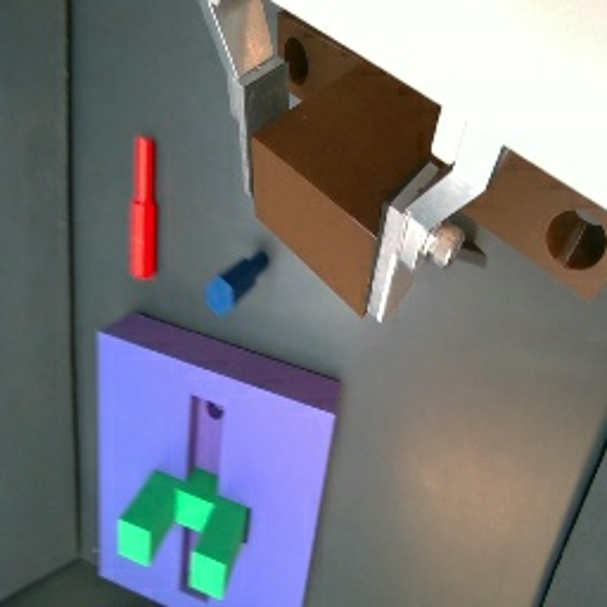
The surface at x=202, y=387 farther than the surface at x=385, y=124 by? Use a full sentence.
Relative to the surface at x=385, y=124, the surface at x=202, y=387 is further back by 0.181 metres.

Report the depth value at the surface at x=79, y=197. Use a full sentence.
The image puts the surface at x=79, y=197 at a depth of 0.387 metres.

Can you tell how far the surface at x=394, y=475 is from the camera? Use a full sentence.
The estimated depth of the surface at x=394, y=475 from the camera is 0.376 metres.

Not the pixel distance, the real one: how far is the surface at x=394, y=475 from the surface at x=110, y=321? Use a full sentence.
The actual distance between the surface at x=394, y=475 and the surface at x=110, y=321 is close to 0.331 metres.

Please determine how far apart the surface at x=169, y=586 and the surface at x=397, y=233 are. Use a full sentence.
The distance of the surface at x=169, y=586 from the surface at x=397, y=233 is about 0.420 metres.

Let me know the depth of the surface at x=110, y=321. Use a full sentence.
From the viewpoint of this photo, the surface at x=110, y=321 is 0.412 metres away.

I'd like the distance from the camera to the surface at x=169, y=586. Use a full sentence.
The scene depth at the surface at x=169, y=586 is 0.404 metres.

